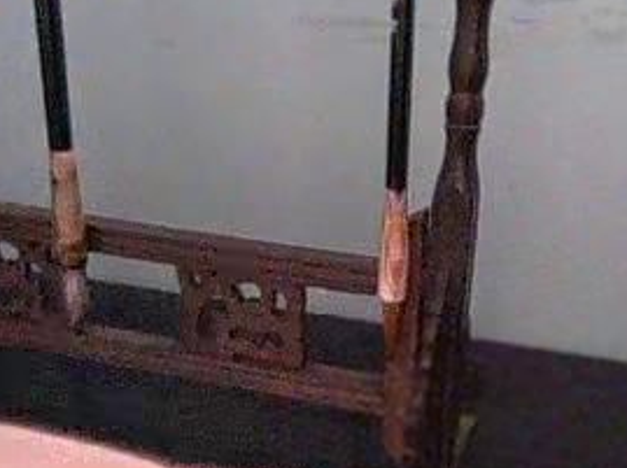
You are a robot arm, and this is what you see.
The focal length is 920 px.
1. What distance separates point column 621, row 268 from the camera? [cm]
45.0 cm
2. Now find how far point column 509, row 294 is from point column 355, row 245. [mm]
87 mm
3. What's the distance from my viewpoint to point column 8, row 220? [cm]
35.9 cm
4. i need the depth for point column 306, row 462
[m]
0.385 m
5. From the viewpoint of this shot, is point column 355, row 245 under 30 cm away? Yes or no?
No
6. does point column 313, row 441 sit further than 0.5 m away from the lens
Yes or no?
No
